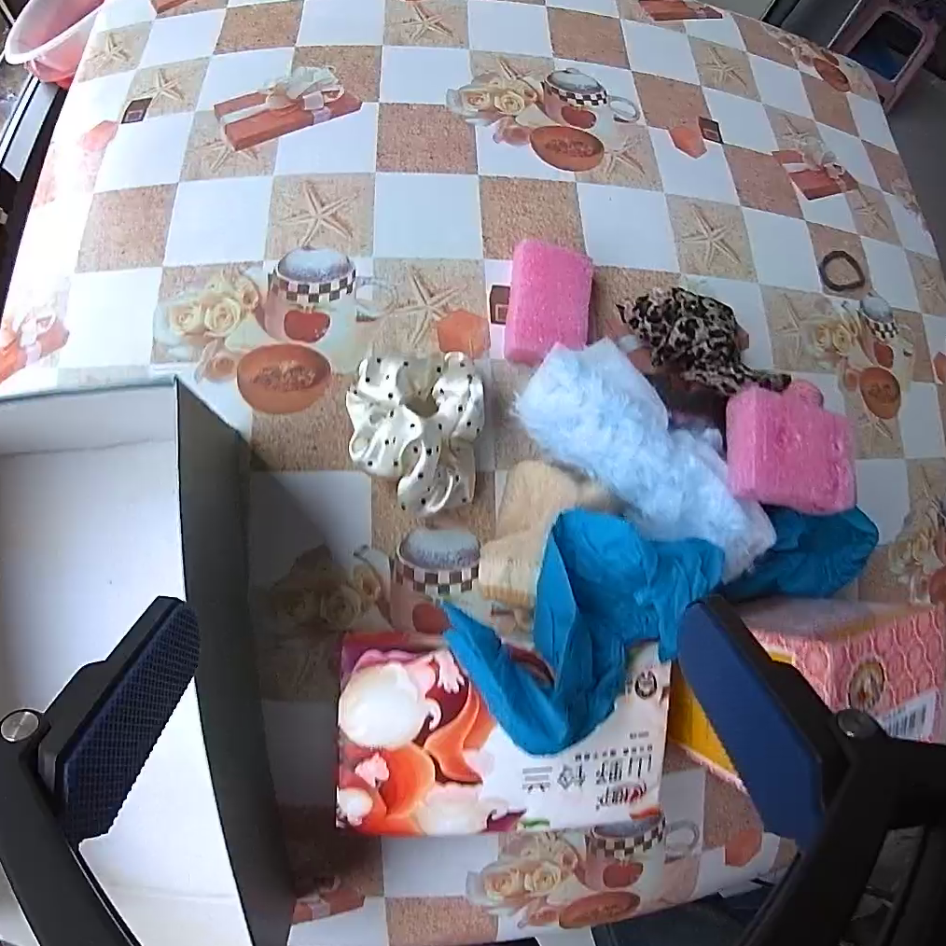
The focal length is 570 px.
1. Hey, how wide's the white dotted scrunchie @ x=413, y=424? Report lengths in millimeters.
Around 63 mm across.
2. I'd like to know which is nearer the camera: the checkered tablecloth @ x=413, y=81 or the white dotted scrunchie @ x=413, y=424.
The white dotted scrunchie is closer.
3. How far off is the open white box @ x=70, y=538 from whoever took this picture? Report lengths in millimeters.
Maybe 280 mm.
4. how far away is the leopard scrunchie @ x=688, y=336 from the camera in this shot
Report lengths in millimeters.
285 mm, roughly.
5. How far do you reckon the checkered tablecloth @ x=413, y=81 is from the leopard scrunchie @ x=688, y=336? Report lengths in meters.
0.262 m or so.
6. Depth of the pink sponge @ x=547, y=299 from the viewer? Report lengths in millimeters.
Maybe 309 mm.
